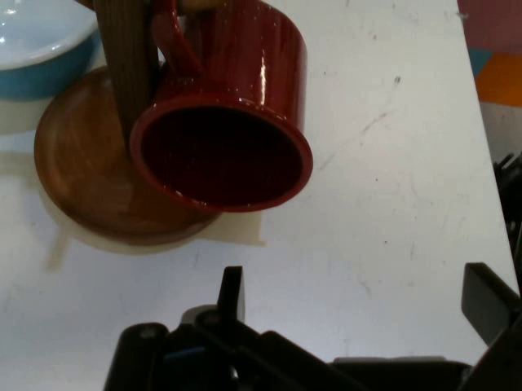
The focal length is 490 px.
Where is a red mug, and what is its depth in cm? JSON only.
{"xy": [220, 142], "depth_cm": 33.0}
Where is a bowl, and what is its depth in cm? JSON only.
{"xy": [53, 64], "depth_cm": 33.2}
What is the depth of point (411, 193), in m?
0.376
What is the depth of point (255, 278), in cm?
33.3
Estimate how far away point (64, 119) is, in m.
0.355
